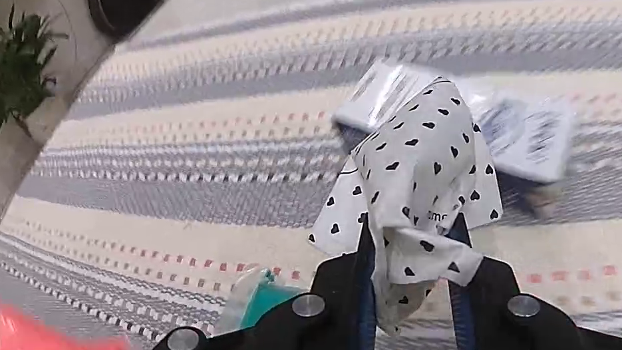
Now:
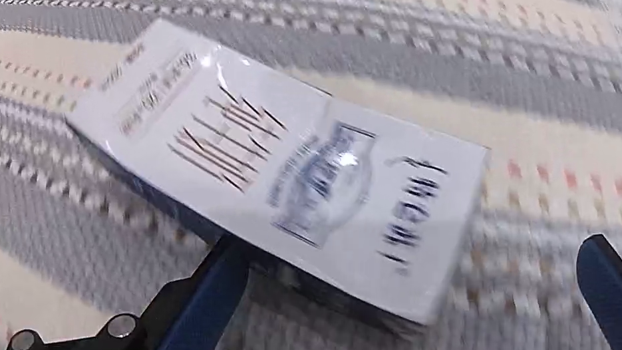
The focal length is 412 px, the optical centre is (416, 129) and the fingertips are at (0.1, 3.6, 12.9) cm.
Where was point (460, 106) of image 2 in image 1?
[553, 76]
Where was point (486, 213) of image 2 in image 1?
[585, 125]
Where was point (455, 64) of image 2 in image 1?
[543, 54]
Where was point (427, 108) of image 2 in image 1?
[535, 82]
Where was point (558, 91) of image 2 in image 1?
[609, 54]
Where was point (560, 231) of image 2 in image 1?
out of view
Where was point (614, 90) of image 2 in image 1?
out of view
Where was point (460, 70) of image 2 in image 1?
[547, 57]
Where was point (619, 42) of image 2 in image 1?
out of view
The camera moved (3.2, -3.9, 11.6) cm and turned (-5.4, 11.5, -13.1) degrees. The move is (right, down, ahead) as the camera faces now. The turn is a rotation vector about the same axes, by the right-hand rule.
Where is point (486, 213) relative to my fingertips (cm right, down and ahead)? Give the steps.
In image 1: (585, 125)
Lens distortion: small
Without the rotation = (585, 125) rotated by (5.4, -11.5, 13.1) degrees = (496, 115)
Parallax in y = 115 - 213 = -98 px
Pixels from centre = 115 - 129 = -14 px
Depth = (focal length * move down - pixels from centre * move ahead) / parallax = (412 * (-3.9) - (-14) * 11.6) / (-98) = (-1606.8 - (-162.4)) / (-98) = -1444.4 / (-98) = 14.7 cm
Right of the camera = (x - centre x) * depth / focal length = (486 - 416) * 14.7 / 412 = 2.5 cm
Down from the camera = (y - centre y) * depth / focal length = (213 - 129) * 14.7 / 412 = 3.0 cm
Offset = (right, down, depth) - fingertips = (2.5, 3.0, 14.7) - (0.1, 3.6, 12.9) = (2.4, -0.6, 1.8) cm
Between the fingers? no
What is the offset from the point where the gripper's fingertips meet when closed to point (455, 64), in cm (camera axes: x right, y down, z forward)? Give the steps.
In image 1: (543, 54)
Lens distortion: too large to triangulate
Estimated depth: about 19.6 cm
Right of the camera = (x - centre x) * depth / focal length = (455 - 416) * 19.6 / 412 = 1.9 cm
Down from the camera = (y - centre y) * depth / focal length = (64 - 129) * 19.6 / 412 = -3.1 cm
Offset = (right, down, depth) - fingertips = (1.9, -3.1, 19.6) - (0.1, 3.6, 12.9) = (1.8, -6.7, 6.7) cm
Between the fingers? no
